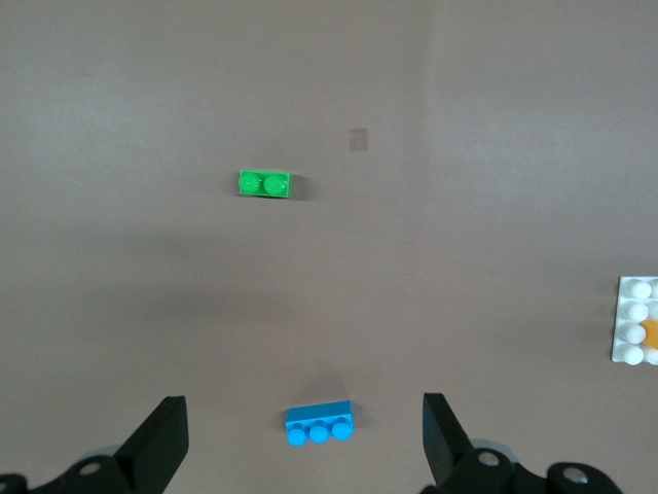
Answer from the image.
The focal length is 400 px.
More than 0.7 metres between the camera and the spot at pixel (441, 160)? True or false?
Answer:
False
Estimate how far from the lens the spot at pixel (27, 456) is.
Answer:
0.618 metres
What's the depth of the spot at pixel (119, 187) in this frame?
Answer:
0.550 metres
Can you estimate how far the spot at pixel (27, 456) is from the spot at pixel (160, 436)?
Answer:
0.695 metres
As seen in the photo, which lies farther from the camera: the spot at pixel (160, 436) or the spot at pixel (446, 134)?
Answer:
The spot at pixel (446, 134)
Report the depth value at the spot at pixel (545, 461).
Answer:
0.606 metres
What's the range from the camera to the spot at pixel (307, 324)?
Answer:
0.577 metres
